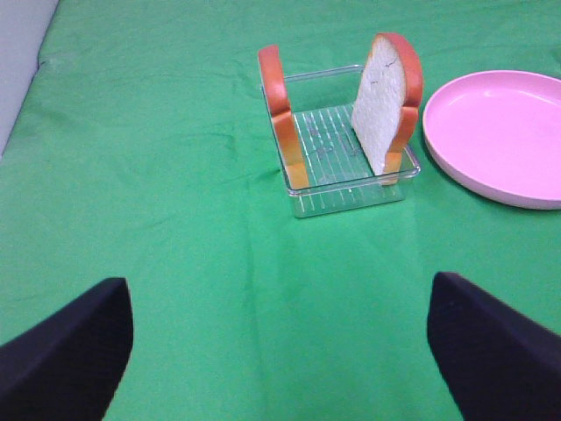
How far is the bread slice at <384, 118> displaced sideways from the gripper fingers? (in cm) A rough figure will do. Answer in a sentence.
Measured sideways from the fingers, the position of the bread slice at <384, 118> is 11cm to the right.
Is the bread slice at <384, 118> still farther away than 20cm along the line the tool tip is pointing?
Yes.
